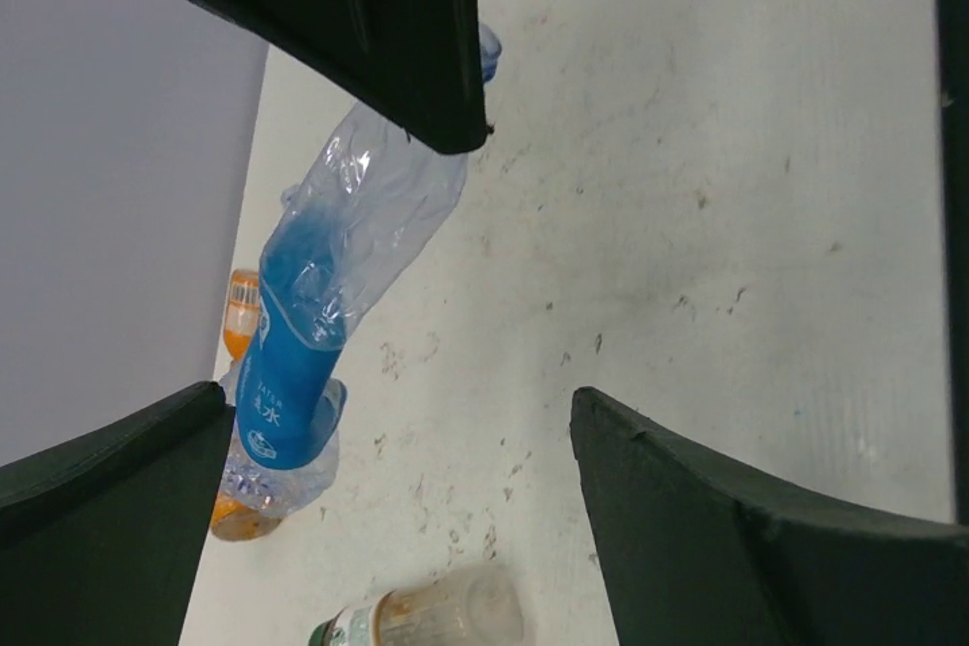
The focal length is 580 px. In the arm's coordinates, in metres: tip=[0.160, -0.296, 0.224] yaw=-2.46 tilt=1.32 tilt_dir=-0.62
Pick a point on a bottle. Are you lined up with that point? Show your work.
Bottle: at (460, 611)
Spot straight below the gripper: (717, 457)
Offset right in the picture ≈ -0.135 m
Offset up in the picture ≈ -0.080 m
Picture right, in the arm's axes = (cos(yaw), sin(yaw)) = (cos(-2.46), sin(-2.46)) = (-0.777, -0.630)
Picture up, in the arm's axes = (-sin(yaw), cos(yaw)) = (0.630, -0.777)
Move = offset right × picture right + offset up × picture up = -0.135 × (-0.777, -0.630) + (-0.080) × (0.630, -0.777) = (0.054, 0.147) m
Goal = tip + move = (0.160, -0.296) + (0.054, 0.147) = (0.214, -0.149) m
Distance to move = √(0.054² + 0.147²) = 0.157 m
Lined up (within 0.02 m)? 0.157 ≥ 0.02, so no
